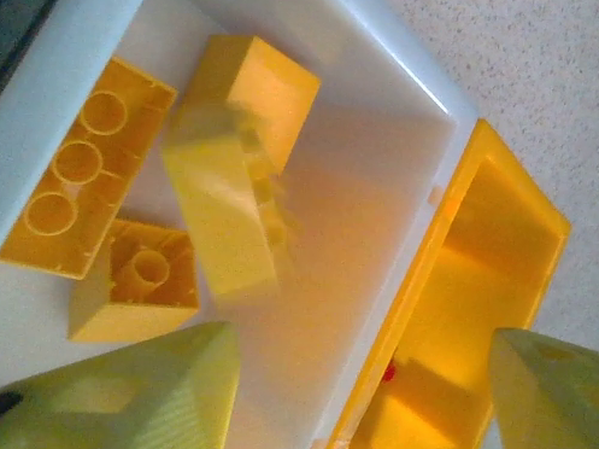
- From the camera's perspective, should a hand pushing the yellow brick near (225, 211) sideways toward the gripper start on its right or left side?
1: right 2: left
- 2
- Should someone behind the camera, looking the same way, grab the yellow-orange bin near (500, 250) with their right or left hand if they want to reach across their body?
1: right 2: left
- 2
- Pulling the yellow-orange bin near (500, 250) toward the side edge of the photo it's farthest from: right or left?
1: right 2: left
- 2
